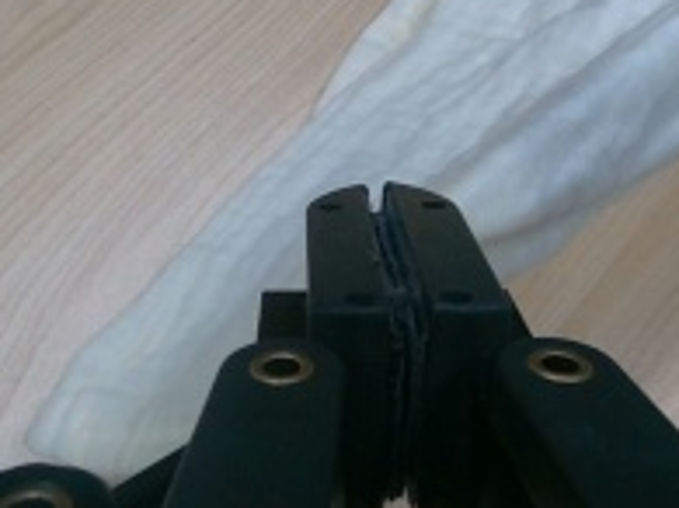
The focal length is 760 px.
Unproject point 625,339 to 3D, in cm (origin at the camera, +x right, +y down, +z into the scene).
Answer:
(7.4, 2.2, 19.7)

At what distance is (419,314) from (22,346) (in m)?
0.136

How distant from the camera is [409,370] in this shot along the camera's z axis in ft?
0.284

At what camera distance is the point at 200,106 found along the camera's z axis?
8.88 inches

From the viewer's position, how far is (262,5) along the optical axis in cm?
24.5

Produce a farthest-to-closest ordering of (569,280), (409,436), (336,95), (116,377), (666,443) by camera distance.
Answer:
(336,95)
(569,280)
(116,377)
(409,436)
(666,443)

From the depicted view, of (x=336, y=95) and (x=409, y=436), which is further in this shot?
(x=336, y=95)

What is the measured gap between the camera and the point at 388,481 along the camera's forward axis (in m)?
0.086

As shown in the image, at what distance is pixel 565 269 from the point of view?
205 mm

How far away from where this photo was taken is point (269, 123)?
0.735 feet

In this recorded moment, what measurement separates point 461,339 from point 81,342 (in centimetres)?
13.4

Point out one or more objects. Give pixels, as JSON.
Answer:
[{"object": "cloth", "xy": [555, 120]}]

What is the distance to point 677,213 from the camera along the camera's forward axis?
215mm

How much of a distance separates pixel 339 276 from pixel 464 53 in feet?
0.469

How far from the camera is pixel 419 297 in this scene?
88mm

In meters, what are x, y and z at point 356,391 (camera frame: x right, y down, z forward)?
(0.002, 0.015, 0.084)

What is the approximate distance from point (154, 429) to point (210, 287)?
38mm

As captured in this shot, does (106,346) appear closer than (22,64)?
Yes
